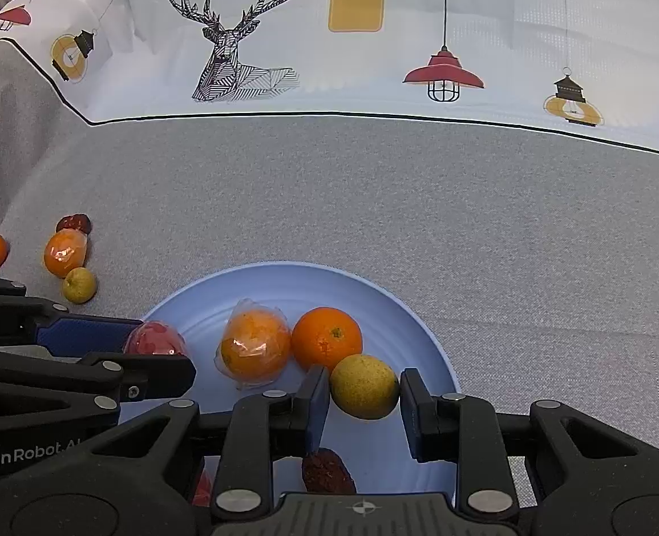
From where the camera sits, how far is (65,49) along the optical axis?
1.300ft

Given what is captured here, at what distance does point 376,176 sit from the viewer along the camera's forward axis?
33.1 centimetres

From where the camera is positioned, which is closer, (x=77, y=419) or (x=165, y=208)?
(x=77, y=419)

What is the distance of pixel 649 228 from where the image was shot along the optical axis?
0.885 feet

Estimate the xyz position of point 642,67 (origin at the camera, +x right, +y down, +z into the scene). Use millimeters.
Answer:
(348, -233, 348)

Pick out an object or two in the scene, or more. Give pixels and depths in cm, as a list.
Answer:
- yellow-green fruit [363, 385]: 13.6 cm
- light blue plate [278, 273]: 25.3 cm
- wrapped red fruit [156, 340]: 17.4 cm
- dark red date [328, 471]: 18.2 cm

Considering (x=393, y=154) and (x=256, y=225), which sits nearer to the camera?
(x=256, y=225)

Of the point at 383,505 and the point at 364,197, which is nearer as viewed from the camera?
the point at 383,505

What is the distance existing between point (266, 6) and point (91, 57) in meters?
0.23

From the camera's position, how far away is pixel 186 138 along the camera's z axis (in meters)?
0.40

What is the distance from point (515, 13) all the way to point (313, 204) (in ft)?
1.03

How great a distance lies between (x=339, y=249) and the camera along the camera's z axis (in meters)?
0.29

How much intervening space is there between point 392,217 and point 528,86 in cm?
23.4

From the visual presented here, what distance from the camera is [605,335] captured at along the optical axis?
224mm

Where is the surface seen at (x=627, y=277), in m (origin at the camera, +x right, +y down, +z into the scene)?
(0.208, 0.005, 0.247)

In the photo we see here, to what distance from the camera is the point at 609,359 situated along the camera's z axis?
215 mm

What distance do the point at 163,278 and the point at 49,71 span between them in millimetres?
329

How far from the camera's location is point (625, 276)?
248 mm
